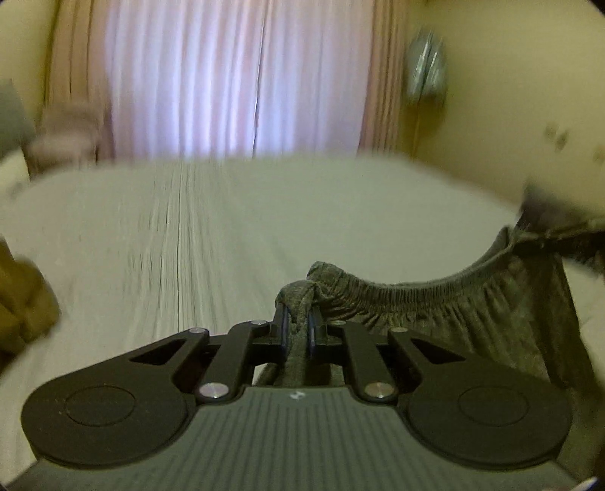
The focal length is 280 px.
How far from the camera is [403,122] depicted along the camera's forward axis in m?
1.998

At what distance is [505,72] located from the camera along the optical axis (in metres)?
1.298

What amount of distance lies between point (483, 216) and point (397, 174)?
48.3 cm

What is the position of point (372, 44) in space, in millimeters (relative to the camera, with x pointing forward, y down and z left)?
(1662, -1468, -555)

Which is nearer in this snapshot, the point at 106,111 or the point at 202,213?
the point at 202,213

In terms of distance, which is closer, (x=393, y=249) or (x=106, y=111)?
(x=393, y=249)

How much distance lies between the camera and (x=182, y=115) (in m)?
1.491

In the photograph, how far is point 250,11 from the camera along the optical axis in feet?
4.303

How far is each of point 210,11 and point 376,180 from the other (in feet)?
4.758

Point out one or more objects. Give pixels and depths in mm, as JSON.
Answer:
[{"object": "wide pale bed", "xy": [227, 234], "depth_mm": 573}]

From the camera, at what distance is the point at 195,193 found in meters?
0.782

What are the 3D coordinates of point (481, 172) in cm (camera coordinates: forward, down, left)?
(174.7, -51.8, -139.2)

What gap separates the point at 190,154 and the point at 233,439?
71.38 inches

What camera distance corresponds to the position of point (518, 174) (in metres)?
1.451

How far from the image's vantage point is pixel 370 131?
1.957 meters

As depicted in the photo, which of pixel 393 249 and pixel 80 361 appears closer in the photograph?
pixel 80 361

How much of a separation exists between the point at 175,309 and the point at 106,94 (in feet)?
5.327

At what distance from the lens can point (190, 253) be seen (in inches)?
19.35
